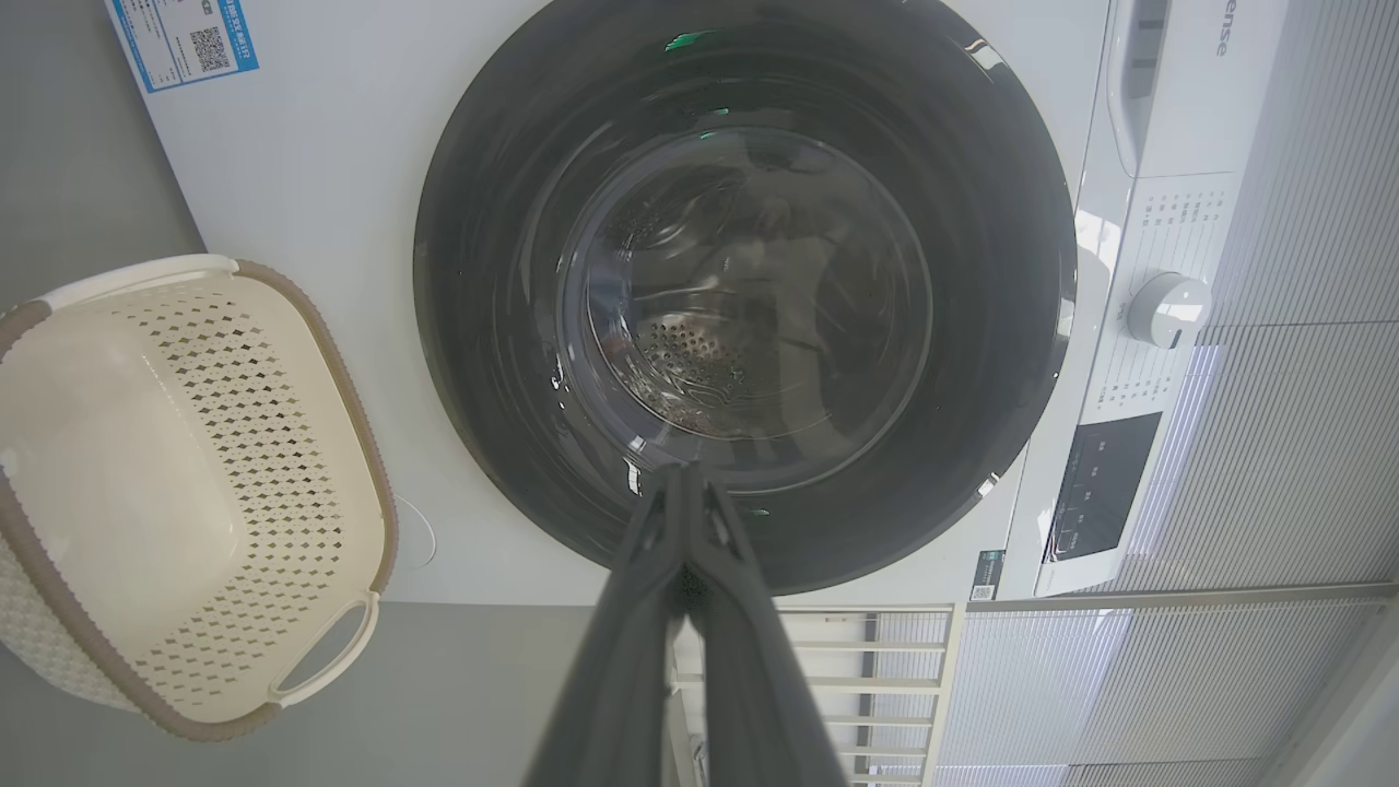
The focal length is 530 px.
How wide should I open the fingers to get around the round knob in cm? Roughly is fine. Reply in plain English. Probably around 5 centimetres.
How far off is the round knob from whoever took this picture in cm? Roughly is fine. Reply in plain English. It's about 37 centimetres away.
